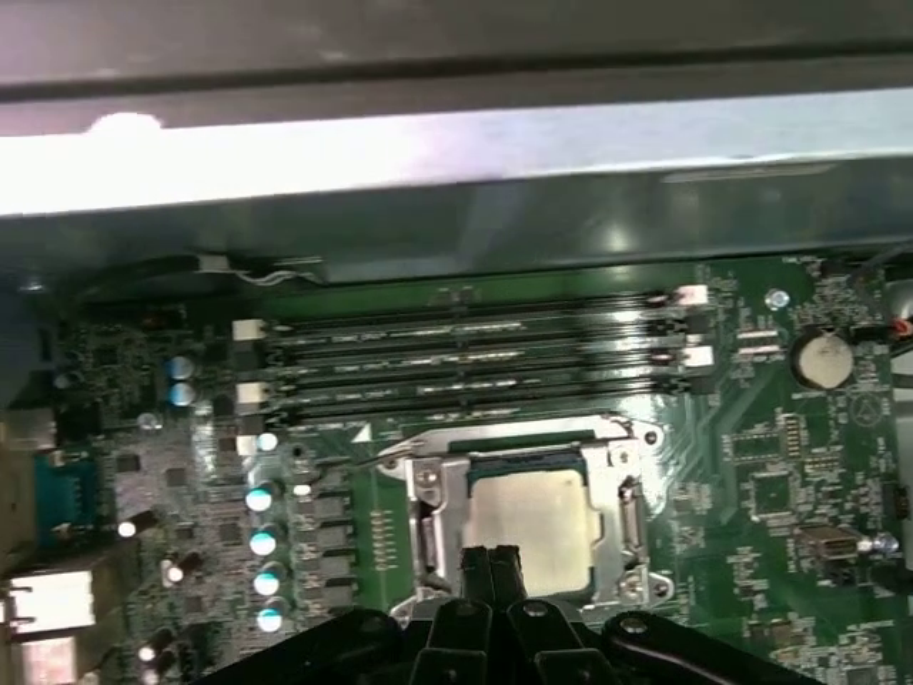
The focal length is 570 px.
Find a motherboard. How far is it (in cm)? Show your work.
Location: (674, 428)
Endpoints: (38, 491), (898, 468)
Apparent size = √((898 - 38)² + (491 - 468)²) = 860 px
Real size ≈ 30.9 cm
Distance = focal length × real size / apparent size = 570 × 30.9 / 860 = 20.5 cm
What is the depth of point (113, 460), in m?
0.198
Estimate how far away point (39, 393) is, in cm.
18.1
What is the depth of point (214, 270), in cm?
15.7
